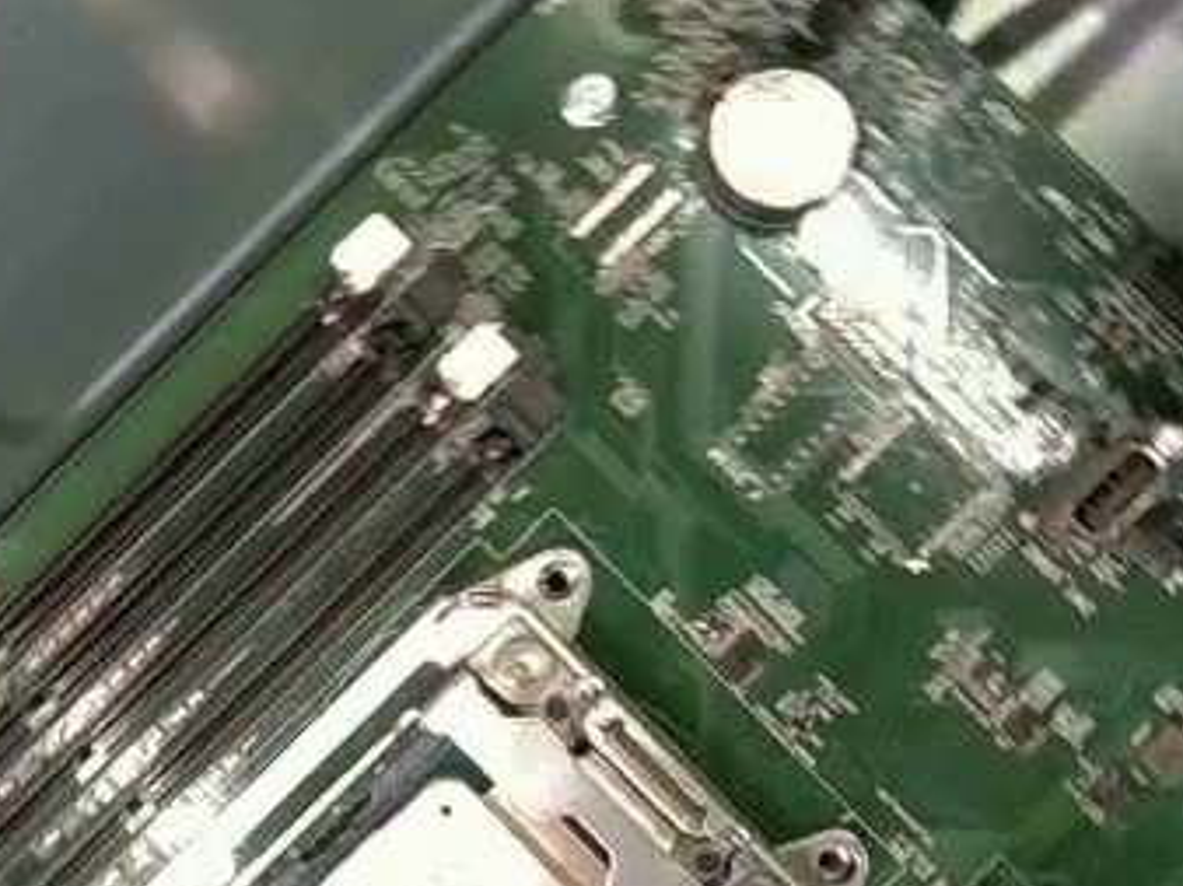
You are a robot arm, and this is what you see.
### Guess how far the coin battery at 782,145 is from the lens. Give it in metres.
0.194 metres

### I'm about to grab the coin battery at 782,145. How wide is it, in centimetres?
2.2 centimetres

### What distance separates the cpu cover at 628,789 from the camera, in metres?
0.192 metres

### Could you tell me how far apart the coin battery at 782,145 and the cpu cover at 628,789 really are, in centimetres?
9.2 centimetres

